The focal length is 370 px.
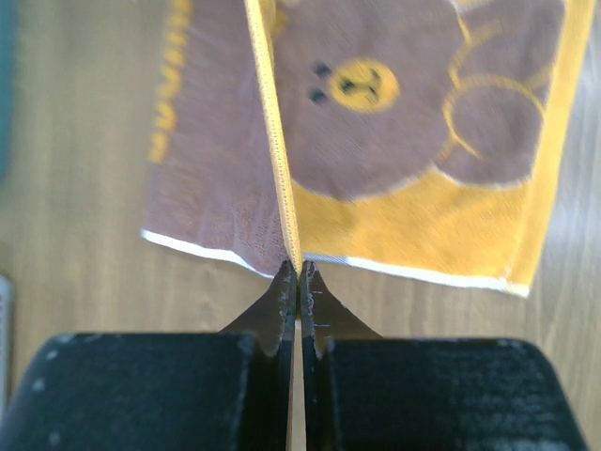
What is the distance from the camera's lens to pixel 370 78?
246 millimetres

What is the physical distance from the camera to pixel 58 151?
0.330m

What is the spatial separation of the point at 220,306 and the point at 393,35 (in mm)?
233

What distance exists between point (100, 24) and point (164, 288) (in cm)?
23.2

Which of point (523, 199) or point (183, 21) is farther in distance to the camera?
point (183, 21)

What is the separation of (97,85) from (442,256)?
314mm

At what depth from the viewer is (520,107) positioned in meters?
0.228

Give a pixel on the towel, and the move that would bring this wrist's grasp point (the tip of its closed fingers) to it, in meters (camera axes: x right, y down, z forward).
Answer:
(394, 121), offset (0.063, -0.084, 0.093)

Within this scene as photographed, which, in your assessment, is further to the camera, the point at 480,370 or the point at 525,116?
the point at 525,116

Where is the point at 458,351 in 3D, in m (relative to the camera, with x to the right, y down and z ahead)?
(0.015, 0.012, 0.034)

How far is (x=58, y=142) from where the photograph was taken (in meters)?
0.330

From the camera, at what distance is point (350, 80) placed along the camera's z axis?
0.822 feet

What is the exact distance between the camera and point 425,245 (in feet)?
0.806

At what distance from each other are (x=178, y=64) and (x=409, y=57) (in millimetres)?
181

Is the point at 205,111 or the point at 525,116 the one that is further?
the point at 205,111

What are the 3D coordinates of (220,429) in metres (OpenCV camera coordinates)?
(-0.007, 0.017, 0.030)

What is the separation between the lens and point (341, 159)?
0.834 ft

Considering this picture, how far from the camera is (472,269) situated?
0.237 meters
